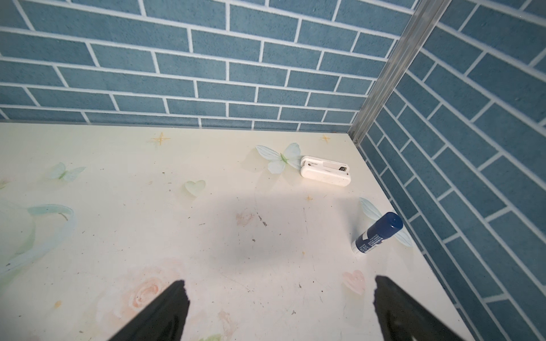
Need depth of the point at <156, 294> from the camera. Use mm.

237 mm

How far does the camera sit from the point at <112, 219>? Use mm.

279 mm

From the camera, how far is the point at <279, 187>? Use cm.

38.0 cm

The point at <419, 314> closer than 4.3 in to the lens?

yes

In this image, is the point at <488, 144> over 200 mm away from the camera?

yes

